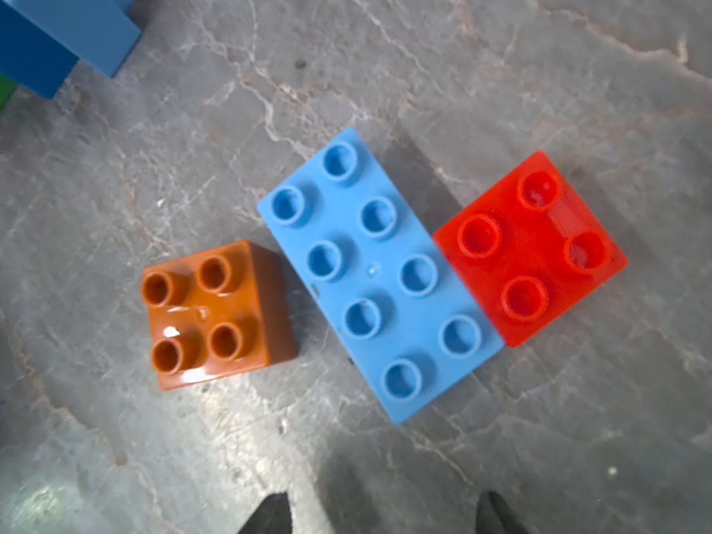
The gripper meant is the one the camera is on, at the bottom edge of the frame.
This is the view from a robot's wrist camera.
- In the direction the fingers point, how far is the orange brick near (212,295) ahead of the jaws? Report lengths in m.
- 0.025 metres
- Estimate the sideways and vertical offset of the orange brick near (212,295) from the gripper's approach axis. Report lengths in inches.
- left 1.8 inches, then up 1.8 inches
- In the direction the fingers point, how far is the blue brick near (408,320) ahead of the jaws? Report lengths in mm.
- 15 millimetres
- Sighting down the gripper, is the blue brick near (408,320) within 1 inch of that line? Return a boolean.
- false
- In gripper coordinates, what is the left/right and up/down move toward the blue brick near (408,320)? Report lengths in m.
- right 0.006 metres, then up 0.044 metres
